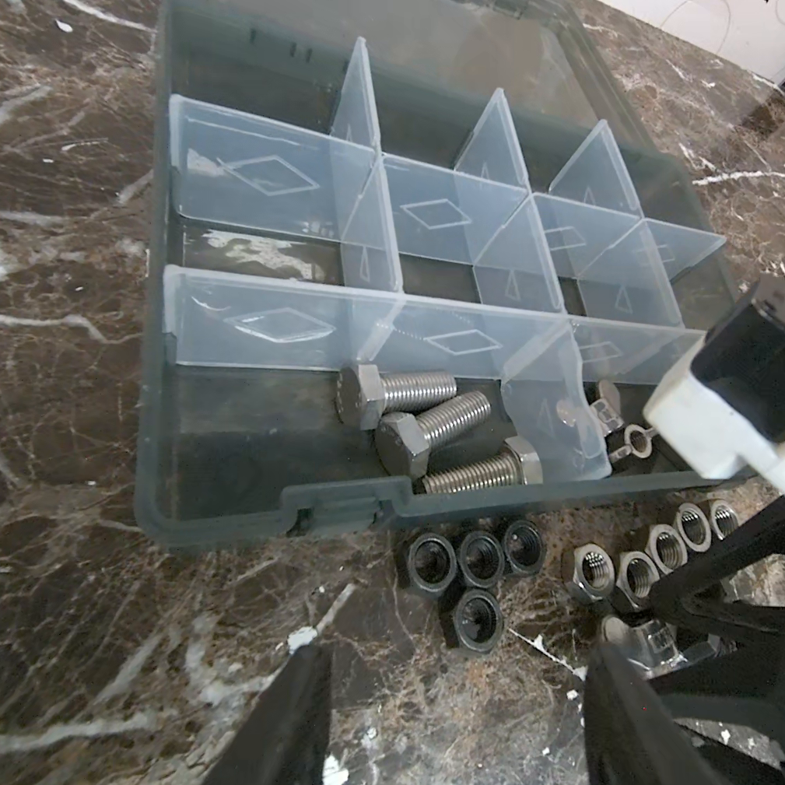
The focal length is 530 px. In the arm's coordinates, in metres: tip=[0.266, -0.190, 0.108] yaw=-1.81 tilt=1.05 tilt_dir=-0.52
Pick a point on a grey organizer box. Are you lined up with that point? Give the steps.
Grey organizer box: pixel (277, 180)
Spot straight below the gripper: (312, 690)
Error right in the picture ≈ -0.045 m
Error up in the picture ≈ 0.167 m
Picture right, in the arm's axes = (cos(yaw), sin(yaw)) = (cos(-1.81), sin(-1.81)) = (-0.237, -0.972)
Picture up, in the arm's axes = (-sin(yaw), cos(yaw)) = (0.972, -0.237)
Move = error right * picture right + error up * picture up = -0.045 * (-0.237, -0.972) + 0.167 * (0.972, -0.237) = (0.173, 0.004) m
New position = tip + move = (0.266, -0.190) + (0.173, 0.004) = (0.439, -0.186) m
Distance to move = sqrt(0.173^2 + 0.004^2) = 0.173 m
Lined up (within 0.02 m)? 0.173 >= 0.02, so no
